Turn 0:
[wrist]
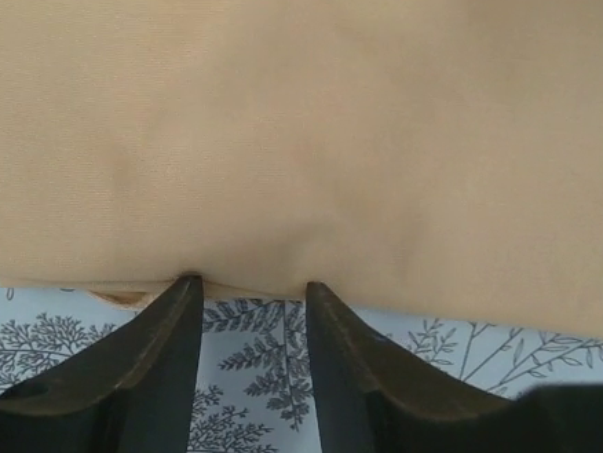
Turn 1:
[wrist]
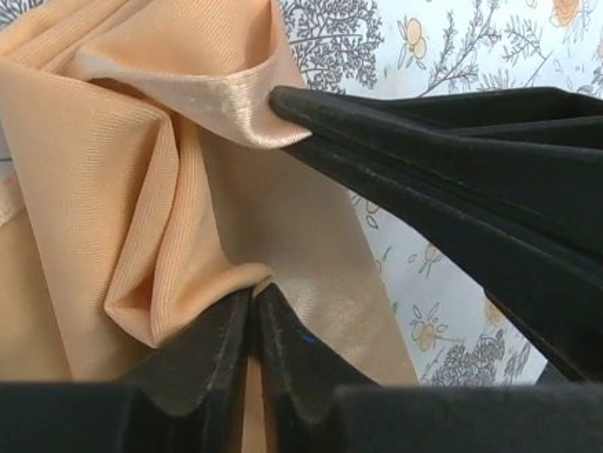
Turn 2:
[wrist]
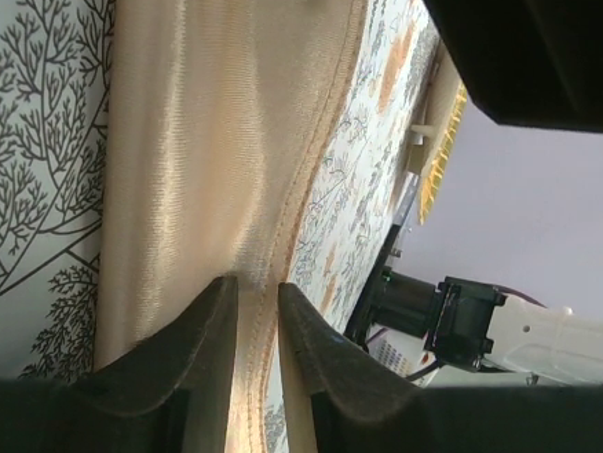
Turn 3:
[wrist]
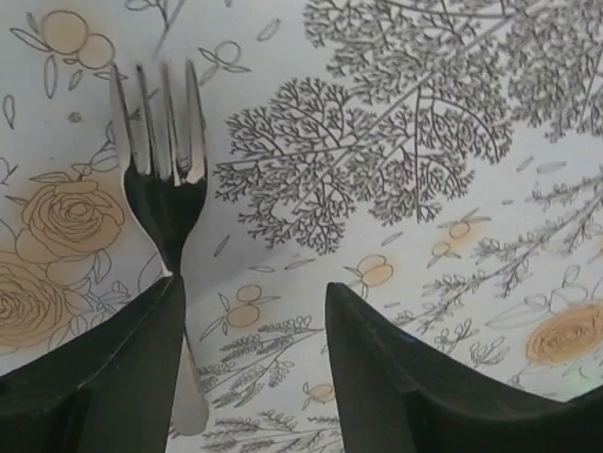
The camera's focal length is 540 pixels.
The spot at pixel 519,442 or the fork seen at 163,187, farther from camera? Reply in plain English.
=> I think the fork seen at 163,187.
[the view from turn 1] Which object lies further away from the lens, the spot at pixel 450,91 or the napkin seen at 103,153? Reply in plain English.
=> The spot at pixel 450,91, it's more distant.
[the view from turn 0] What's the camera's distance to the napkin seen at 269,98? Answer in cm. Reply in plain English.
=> I'd say 14.3 centimetres.
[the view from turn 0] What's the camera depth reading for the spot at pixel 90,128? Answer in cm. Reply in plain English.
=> Depth: 14.1 centimetres.
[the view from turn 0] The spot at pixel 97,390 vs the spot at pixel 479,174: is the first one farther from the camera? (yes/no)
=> No.
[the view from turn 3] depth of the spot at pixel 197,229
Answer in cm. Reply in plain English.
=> The depth is 15.8 centimetres.
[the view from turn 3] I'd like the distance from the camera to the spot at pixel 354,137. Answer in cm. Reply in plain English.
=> Looks like 15.0 centimetres.
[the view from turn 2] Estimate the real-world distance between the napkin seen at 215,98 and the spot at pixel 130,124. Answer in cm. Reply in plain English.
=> approx 2.4 centimetres
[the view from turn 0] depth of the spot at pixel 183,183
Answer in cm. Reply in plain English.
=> The depth is 14.4 centimetres.
